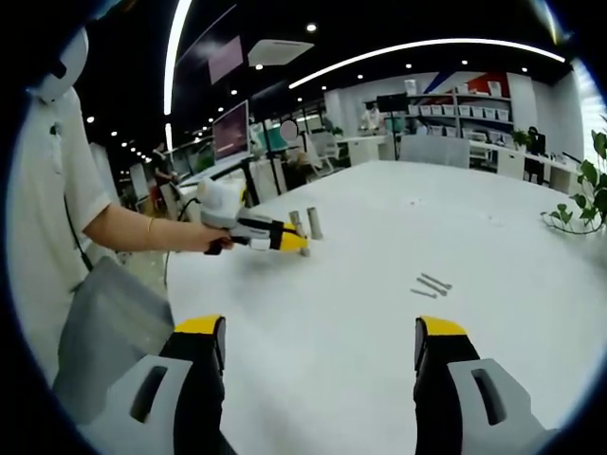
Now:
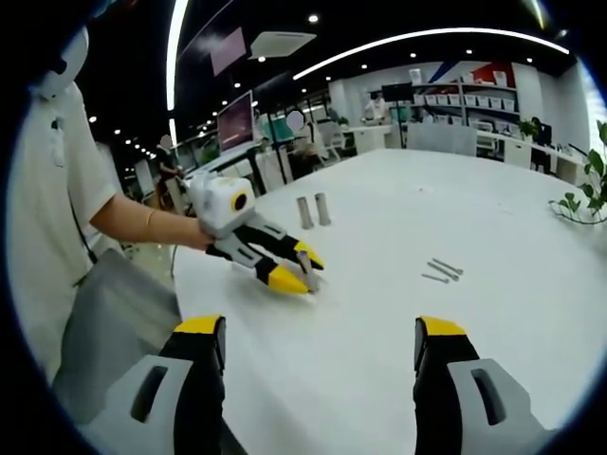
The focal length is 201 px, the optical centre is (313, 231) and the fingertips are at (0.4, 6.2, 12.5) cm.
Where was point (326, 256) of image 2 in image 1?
[318, 270]
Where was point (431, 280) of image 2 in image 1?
[420, 295]
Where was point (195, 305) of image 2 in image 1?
[189, 311]
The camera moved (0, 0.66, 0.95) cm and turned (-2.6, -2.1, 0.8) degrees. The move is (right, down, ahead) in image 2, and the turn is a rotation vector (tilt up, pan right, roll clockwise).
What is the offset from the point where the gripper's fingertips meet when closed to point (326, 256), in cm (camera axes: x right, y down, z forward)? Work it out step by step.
Same point in image 1: (318, 270)
Lens distortion: small
With the camera's turn undone = (318, 270) rotated by (2.6, 2.1, -0.8) degrees = (326, 261)
Parallax in y = 261 - 256 = 5 px, too small to triangulate
Depth: about 32.2 cm
Right of the camera = (x - centre x) * depth / focal length = (326 - 313) * 32.2 / 201 = 2.1 cm
Down from the camera = (y - centre y) * depth / focal length = (256 - 231) * 32.2 / 201 = 4.0 cm
From the fingertips = (right, down, depth) - fingertips = (2.1, 4.0, 32.2) - (0.4, 6.2, 12.5) = (1.7, -2.2, 19.7) cm
Would closing now pinch that exact spot? no
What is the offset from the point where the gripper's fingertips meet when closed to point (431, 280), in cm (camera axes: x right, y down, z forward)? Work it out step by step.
Same point in image 1: (420, 295)
Lens distortion: too large to triangulate
Depth: about 22.4 cm
Right of the camera: about 15.4 cm
Down from the camera: about 6.4 cm
From the fingertips = (right, down, depth) - fingertips = (15.4, 6.4, 22.4) - (0.4, 6.2, 12.5) = (15.0, 0.2, 9.9) cm
Would closing now pinch that exact spot? no
